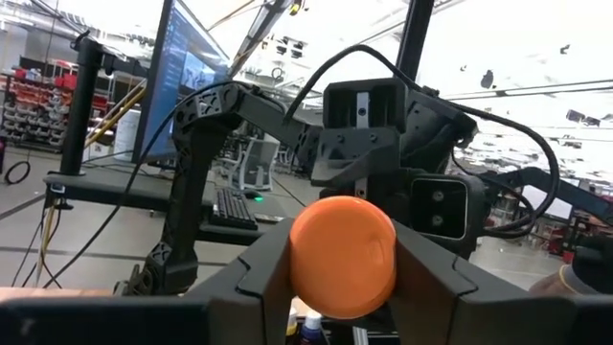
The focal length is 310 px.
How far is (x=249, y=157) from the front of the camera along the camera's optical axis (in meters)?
4.052

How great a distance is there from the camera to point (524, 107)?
157.55 inches

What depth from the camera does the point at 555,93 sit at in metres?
3.769

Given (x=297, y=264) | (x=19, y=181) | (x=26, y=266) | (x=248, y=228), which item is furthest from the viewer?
(x=19, y=181)

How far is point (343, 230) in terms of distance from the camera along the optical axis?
8.6 centimetres

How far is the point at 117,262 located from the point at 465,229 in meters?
2.792

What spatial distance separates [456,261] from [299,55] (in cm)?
519.9

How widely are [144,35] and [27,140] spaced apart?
230.0cm

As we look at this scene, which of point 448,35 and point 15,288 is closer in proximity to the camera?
point 15,288

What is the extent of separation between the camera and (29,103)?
14.559 feet

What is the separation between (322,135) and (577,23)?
4.713 meters

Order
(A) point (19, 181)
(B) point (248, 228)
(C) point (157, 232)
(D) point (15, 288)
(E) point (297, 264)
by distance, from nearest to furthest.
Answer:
(E) point (297, 264)
(D) point (15, 288)
(B) point (248, 228)
(C) point (157, 232)
(A) point (19, 181)

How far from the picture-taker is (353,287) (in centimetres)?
8.4

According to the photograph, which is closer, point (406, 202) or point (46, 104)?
point (406, 202)

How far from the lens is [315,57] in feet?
15.886

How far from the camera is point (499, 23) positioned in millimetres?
3755

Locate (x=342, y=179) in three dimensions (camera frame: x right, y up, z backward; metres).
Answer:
(0.019, -0.002, -0.181)

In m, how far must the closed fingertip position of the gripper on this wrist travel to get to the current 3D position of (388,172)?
0.114

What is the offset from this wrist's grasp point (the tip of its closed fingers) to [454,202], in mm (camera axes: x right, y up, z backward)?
(95, -1, -114)

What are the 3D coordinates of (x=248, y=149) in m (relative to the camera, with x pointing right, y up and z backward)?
(-0.788, 0.330, -4.022)

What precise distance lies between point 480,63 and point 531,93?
0.728 meters

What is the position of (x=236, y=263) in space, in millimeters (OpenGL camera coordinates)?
(-17, -20, -72)

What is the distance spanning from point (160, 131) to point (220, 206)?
418 mm

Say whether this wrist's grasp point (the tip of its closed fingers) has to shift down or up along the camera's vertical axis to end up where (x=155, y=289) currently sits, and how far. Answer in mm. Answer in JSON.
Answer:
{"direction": "down", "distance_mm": 163}

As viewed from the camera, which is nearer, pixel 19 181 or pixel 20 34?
pixel 19 181

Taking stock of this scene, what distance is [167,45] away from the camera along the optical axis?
2.436 ft

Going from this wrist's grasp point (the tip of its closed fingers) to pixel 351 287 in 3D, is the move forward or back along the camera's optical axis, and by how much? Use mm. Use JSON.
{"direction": "back", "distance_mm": 26}
